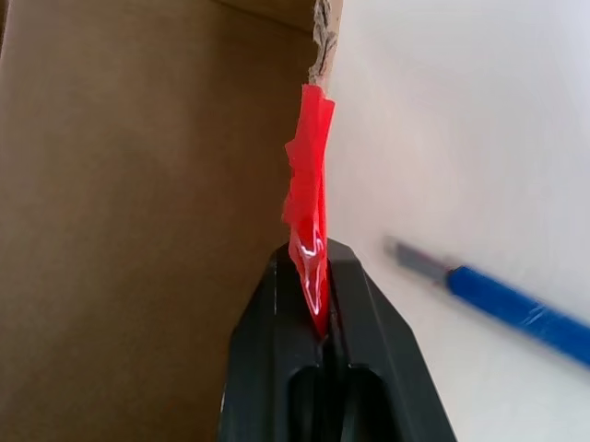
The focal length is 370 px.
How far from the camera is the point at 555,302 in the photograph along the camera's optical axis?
143mm

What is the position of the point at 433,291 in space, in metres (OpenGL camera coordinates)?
(0.058, -0.029, -0.146)

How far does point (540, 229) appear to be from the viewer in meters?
0.15

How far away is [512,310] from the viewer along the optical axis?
0.459ft

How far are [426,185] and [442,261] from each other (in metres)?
0.03

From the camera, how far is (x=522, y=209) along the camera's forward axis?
0.489 feet

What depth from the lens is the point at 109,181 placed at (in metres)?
0.14

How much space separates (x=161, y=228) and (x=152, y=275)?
0.68 inches

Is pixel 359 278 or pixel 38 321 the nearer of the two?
pixel 359 278

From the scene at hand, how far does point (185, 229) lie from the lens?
0.437 feet

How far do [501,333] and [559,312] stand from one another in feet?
0.07

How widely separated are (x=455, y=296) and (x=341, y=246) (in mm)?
91

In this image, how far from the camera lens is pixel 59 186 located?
143mm

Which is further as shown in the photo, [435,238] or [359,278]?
[435,238]

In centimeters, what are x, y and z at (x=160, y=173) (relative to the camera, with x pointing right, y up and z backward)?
(-4.9, 1.8, -13.7)

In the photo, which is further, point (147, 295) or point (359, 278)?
point (147, 295)

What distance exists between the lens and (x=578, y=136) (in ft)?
0.50
